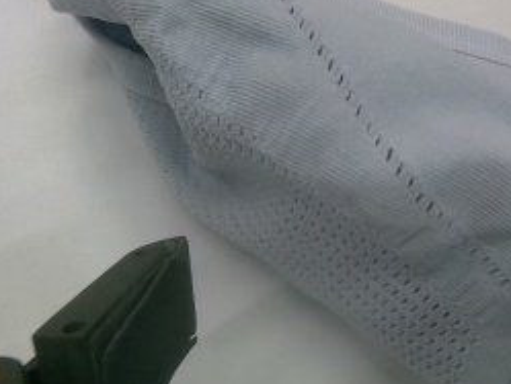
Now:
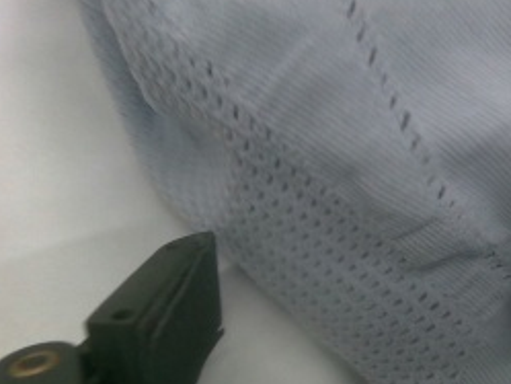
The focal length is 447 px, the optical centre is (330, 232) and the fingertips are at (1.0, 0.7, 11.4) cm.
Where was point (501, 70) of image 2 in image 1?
[459, 119]
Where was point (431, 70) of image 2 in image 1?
[405, 119]
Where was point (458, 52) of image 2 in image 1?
[423, 108]
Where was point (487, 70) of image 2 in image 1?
[448, 119]
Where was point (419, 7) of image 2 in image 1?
[390, 78]
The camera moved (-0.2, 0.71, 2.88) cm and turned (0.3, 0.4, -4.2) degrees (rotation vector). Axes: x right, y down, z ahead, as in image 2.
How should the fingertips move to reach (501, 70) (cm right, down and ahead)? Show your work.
Match in image 1: (459, 119)
Lens distortion: small
Corrected for the turn = (459, 119) rotated by (-0.3, -0.4, 4.2) degrees = (463, 131)
Disparity in y = 131 - 70 = 61 px
Pixels from centre = 131 - 232 = -101 px
Depth = (focal length * move down - pixels from centre * move ahead) / disparity = (447 * 0.71 - (-101) * 2.88) / 61 = (317.37 - (-290.88)) / 61 = 608.25 / 61 = 10.0 cm
Right of the camera = (x - centre x) * depth / focal length = (501 - 330) * 10.0 / 447 = 3.8 cm
Down from the camera = (y - centre y) * depth / focal length = (70 - 232) * 10.0 / 447 = -3.6 cm
From the fingertips = (right, down, depth) - fingertips = (3.8, -3.6, 10.0) - (1.0, 0.7, 11.4) = (2.8, -4.3, -1.4) cm
If I closed now, would that point be between the fingertips? no
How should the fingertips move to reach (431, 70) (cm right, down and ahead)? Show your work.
Match in image 1: (405, 119)
Lens distortion: small
Corrected for the turn = (405, 119) rotated by (-0.3, -0.4, 4.2) degrees = (410, 127)
Disparity in y = 127 - 70 = 57 px
Pixels from centre = 127 - 232 = -105 px
Depth = (focal length * move down - pixels from centre * move ahead) / disparity = (447 * 0.71 - (-105) * 2.88) / 57 = (317.37 - (-302.4)) / 57 = 619.77 / 57 = 10.9 cm
Right of the camera = (x - centre x) * depth / focal length = (431 - 330) * 10.9 / 447 = 2.5 cm
Down from the camera = (y - centre y) * depth / focal length = (70 - 232) * 10.9 / 447 = -4.0 cm
From the fingertips = (right, down, depth) - fingertips = (2.5, -4.0, 10.9) - (1.0, 0.7, 11.4) = (1.5, -4.7, -0.5) cm
If I closed now, would that point be between the fingertips? no
